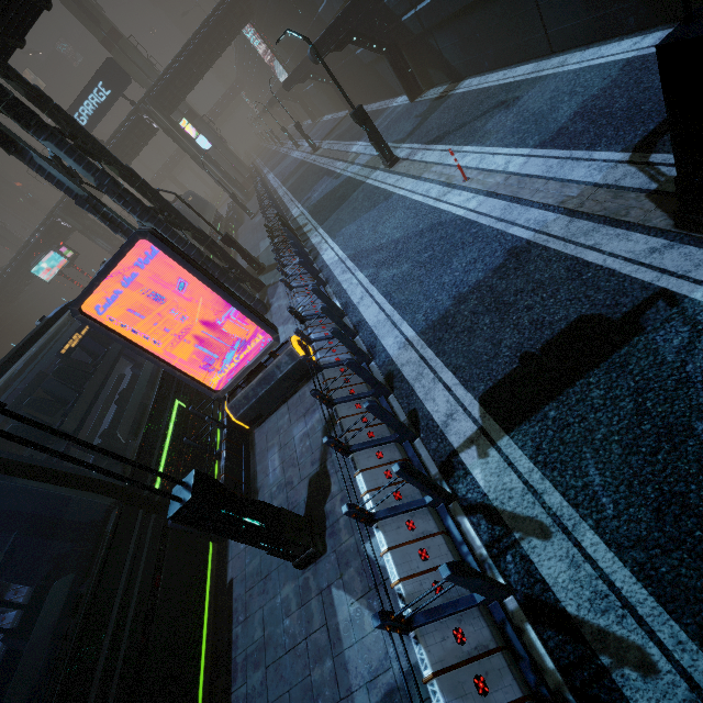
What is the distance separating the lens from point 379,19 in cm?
1616

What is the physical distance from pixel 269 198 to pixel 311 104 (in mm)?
26408

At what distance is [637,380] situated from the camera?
4.22 meters

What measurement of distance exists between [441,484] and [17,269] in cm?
4811

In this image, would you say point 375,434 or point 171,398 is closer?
point 375,434

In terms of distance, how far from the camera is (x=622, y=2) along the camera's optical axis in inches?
327

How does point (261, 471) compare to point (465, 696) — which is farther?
point (261, 471)

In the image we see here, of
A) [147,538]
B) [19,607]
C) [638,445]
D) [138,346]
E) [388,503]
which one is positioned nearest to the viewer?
[638,445]

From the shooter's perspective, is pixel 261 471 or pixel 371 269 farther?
pixel 371 269

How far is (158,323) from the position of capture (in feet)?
43.7

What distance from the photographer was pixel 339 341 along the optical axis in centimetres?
726

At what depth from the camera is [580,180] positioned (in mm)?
6883

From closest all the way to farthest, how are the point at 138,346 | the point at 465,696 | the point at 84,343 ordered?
1. the point at 465,696
2. the point at 138,346
3. the point at 84,343

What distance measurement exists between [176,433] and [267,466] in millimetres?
2833

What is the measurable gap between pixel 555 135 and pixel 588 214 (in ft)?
11.1

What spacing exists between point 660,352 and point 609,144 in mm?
5050

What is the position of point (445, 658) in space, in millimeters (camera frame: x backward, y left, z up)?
(-3340, -892, -2917)

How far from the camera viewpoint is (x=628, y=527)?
3521 millimetres

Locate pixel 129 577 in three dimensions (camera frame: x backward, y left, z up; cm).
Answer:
(-591, 374, -380)

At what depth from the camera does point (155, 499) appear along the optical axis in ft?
24.2

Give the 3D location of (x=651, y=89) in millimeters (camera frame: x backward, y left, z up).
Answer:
(-7020, -6000, 5232)

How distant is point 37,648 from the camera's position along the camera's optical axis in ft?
15.4

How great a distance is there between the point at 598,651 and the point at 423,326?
17.5 ft
